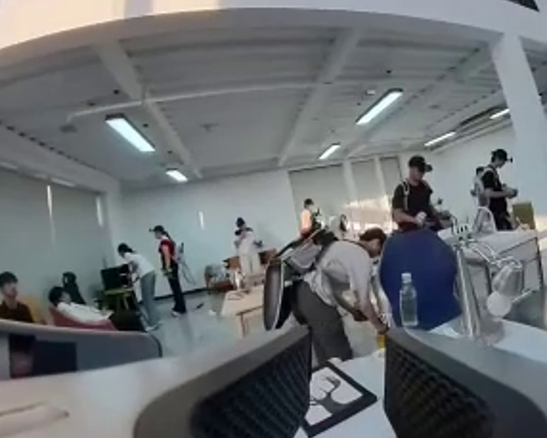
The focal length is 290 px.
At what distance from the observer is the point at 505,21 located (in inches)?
67.42

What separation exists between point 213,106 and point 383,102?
2078mm

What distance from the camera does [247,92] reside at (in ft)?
10.479

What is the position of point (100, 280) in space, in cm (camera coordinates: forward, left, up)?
(533.1, 327.0, -116.3)

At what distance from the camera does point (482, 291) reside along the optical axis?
5.645 feet

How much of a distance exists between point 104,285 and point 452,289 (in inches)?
221.29

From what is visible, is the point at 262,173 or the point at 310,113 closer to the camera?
the point at 310,113

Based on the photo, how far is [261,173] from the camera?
202.61 inches

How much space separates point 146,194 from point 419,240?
516.8cm

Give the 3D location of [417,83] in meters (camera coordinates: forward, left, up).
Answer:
(3.330, -1.908, 1.868)

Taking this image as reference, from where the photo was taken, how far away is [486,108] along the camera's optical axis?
375.6 centimetres

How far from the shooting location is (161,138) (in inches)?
166.13

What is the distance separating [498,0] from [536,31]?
1.872ft

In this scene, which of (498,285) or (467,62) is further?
(467,62)

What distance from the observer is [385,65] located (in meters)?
2.823

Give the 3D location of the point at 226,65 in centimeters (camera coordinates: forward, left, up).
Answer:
(259.1, 49.8, 143.3)

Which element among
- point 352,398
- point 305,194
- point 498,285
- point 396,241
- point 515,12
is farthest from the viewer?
point 305,194

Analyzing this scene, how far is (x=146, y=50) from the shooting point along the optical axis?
2.137m

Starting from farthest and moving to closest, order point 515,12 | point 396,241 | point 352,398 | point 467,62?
point 467,62
point 515,12
point 396,241
point 352,398

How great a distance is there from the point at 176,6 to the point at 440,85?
3.396 metres

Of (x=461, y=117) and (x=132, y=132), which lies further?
(x=461, y=117)

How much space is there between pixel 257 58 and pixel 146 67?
39.59 inches

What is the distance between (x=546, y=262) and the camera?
5.935ft
